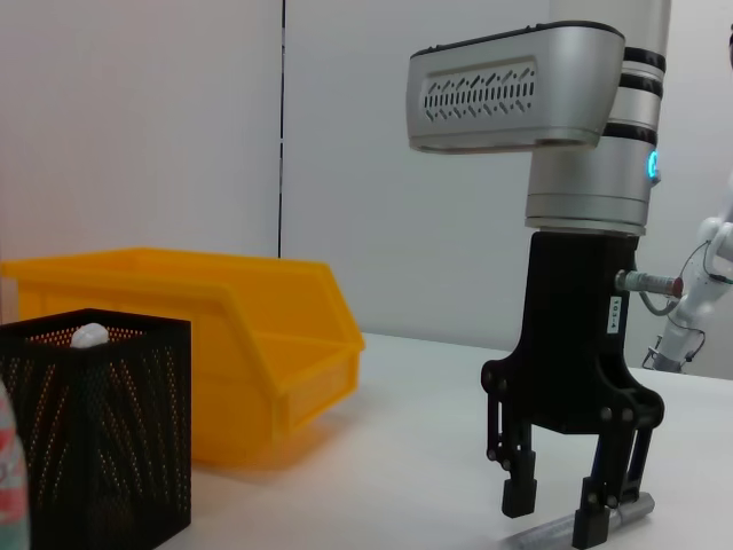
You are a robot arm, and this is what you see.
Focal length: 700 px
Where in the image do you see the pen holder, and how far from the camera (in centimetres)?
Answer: 97,435, 30.5 cm
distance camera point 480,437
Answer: about 51.8 cm
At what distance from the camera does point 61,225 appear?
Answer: about 58.6 cm
